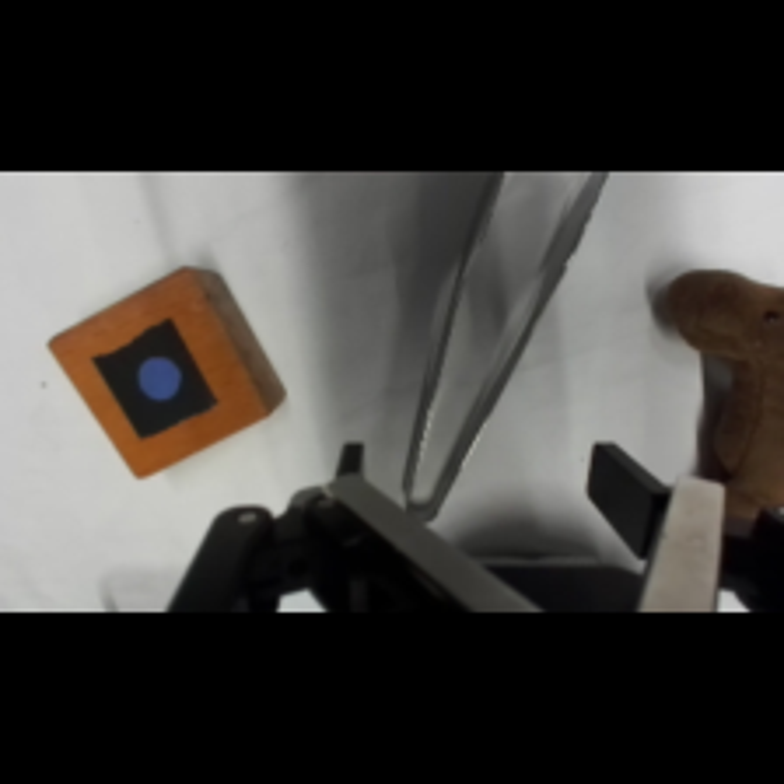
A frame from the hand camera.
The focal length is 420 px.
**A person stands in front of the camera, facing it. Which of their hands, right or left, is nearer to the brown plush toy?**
left

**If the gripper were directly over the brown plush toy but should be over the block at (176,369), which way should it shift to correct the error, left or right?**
left

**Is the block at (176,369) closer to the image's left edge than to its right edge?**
yes

